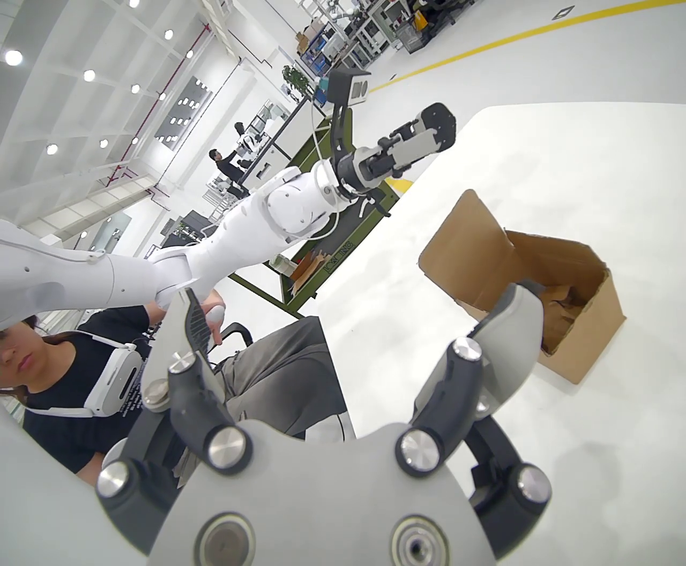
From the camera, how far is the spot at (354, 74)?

About 288 mm from the camera.

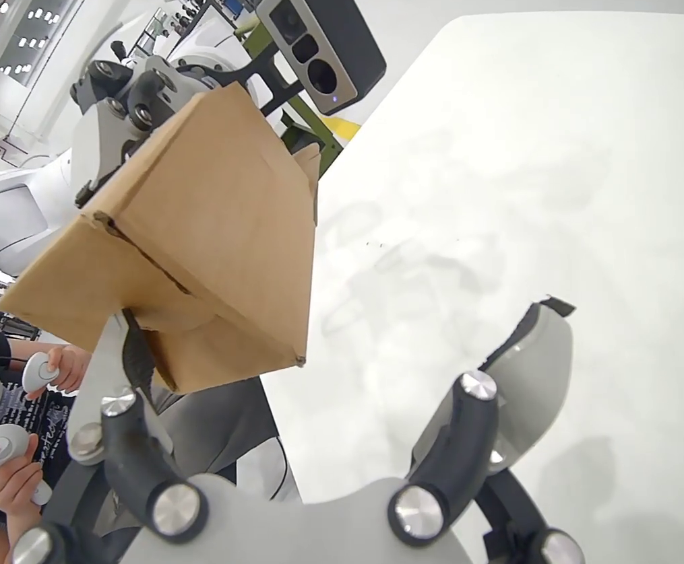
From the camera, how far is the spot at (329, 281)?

About 443 mm from the camera.

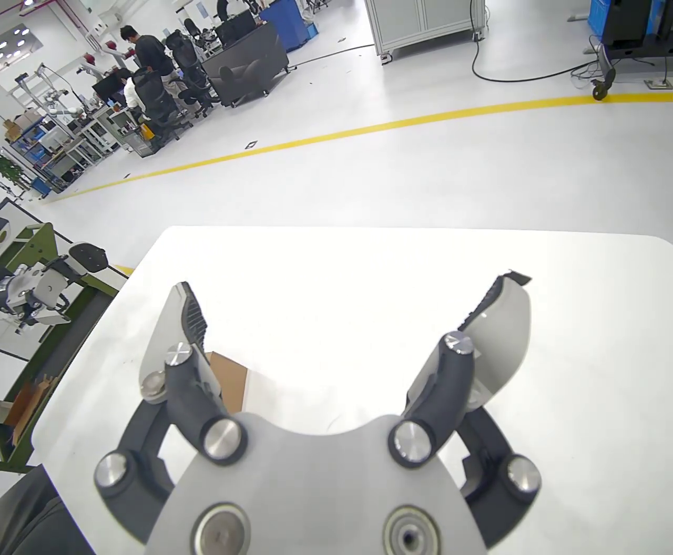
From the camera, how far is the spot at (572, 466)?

About 190 mm from the camera.

